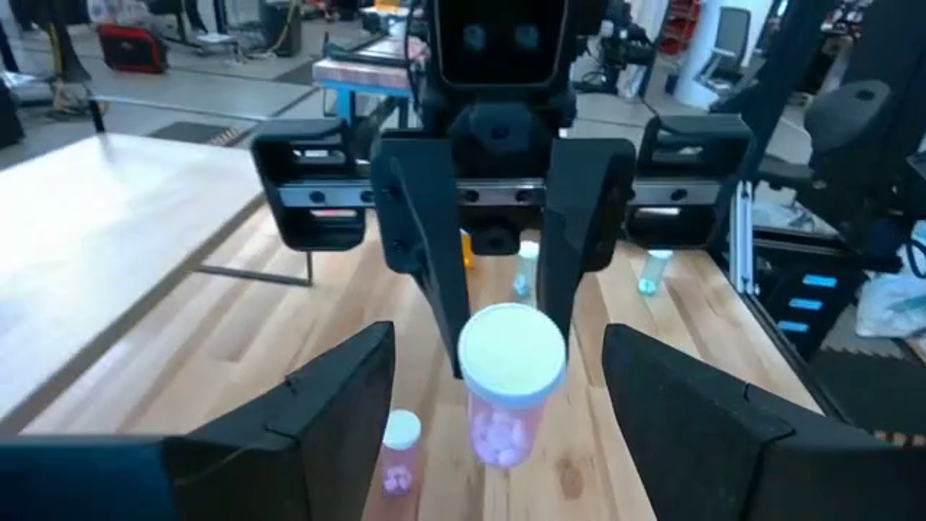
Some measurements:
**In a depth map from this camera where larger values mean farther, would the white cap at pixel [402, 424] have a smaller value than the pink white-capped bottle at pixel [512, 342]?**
No

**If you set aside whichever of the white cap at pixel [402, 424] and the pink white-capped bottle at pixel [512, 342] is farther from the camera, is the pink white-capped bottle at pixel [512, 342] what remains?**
Yes

